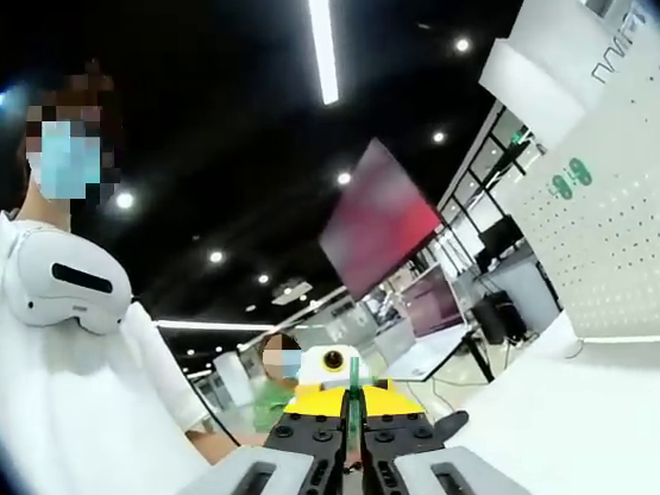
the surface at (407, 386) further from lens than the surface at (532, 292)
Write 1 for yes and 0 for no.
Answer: 1
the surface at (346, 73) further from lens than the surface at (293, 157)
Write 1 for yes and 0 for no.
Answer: 0
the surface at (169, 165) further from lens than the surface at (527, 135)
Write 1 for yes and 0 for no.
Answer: 0
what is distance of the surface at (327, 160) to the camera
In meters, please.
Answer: 2.85
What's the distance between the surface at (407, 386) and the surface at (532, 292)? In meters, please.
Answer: 2.00
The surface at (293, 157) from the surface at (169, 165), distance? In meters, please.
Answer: 1.29
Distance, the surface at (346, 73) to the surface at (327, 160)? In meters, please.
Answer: 1.10
